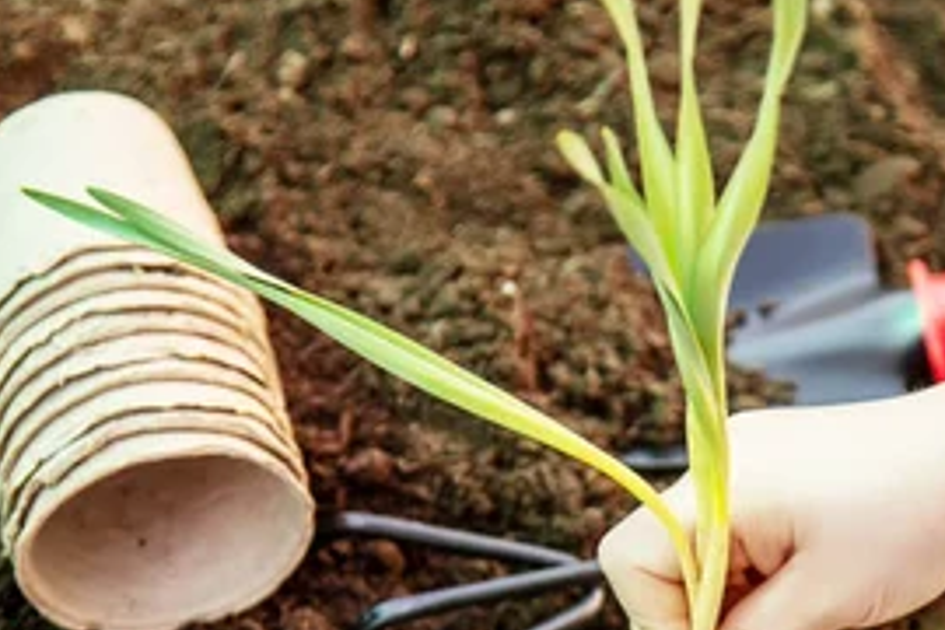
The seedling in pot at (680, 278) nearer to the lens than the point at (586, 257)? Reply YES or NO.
YES
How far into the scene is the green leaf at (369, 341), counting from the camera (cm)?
73.3 cm
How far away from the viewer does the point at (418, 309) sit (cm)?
100.1 cm
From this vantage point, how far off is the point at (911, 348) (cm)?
97.3 cm
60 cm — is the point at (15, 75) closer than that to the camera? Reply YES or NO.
NO
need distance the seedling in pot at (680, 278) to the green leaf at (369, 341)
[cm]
7.0 cm
